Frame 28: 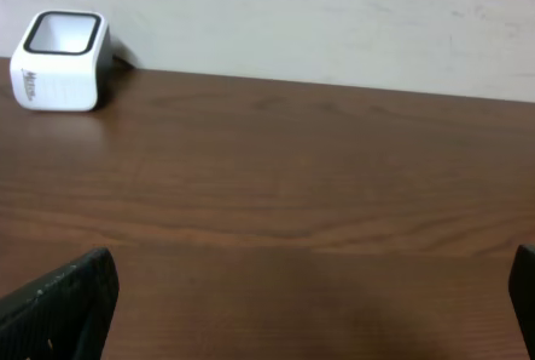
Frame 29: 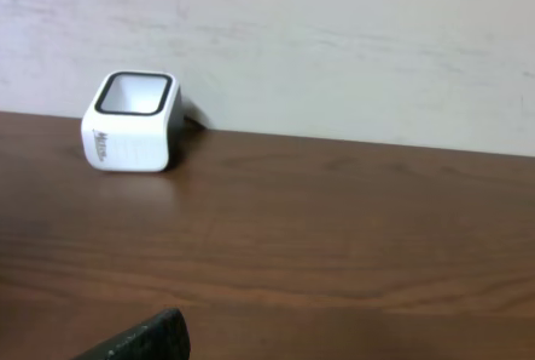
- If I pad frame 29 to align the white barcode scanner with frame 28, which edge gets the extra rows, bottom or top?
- Bottom.
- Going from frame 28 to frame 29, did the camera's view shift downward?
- No.
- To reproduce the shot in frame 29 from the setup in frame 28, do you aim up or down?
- Up.
